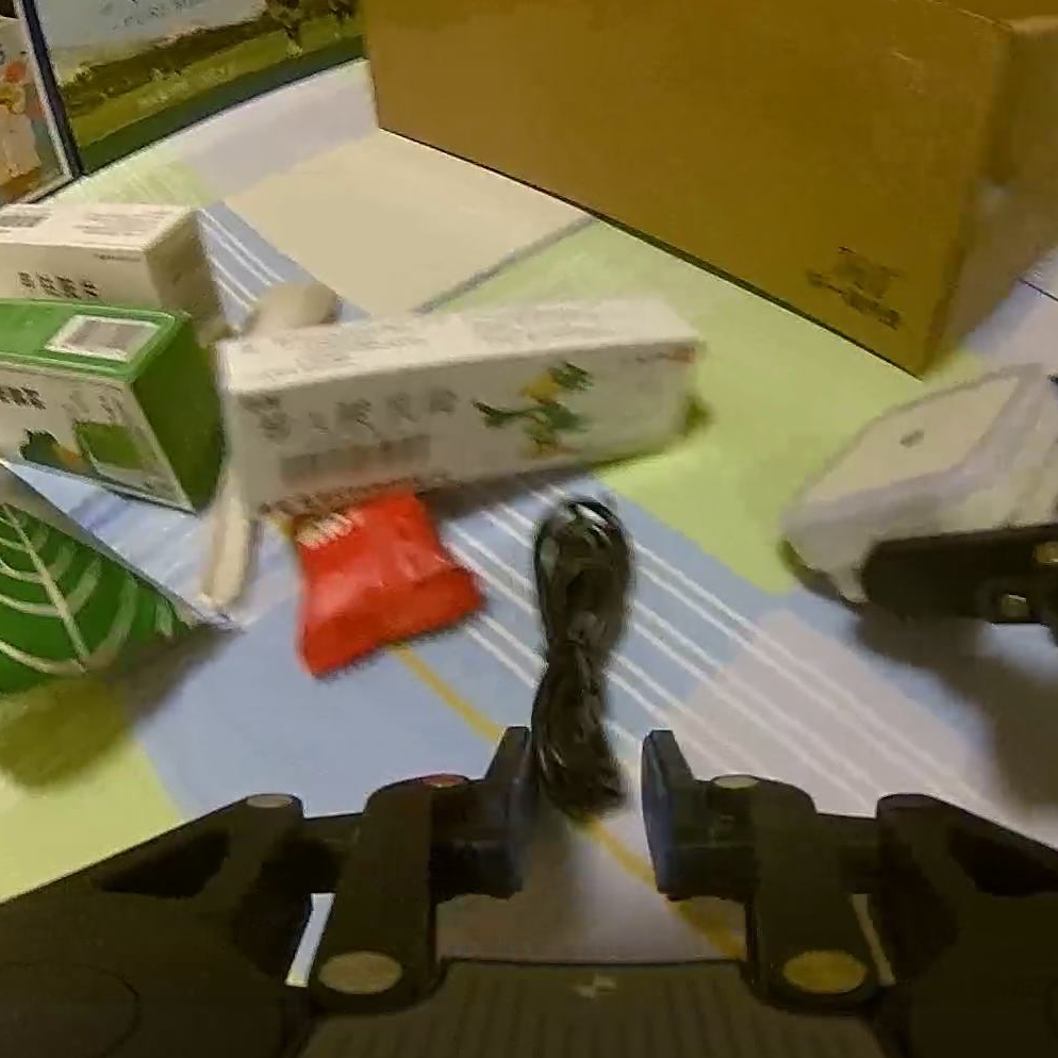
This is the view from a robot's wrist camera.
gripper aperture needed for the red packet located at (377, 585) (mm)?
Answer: roughly 39 mm
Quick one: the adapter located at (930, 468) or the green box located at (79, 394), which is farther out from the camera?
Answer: the green box
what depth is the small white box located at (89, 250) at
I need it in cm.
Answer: roughly 19.8 cm
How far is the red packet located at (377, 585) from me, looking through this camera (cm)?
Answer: roughly 18.6 cm
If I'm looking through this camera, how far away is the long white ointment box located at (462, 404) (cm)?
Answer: roughly 18.7 cm
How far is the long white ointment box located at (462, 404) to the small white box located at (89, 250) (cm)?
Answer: roughly 13.9 cm
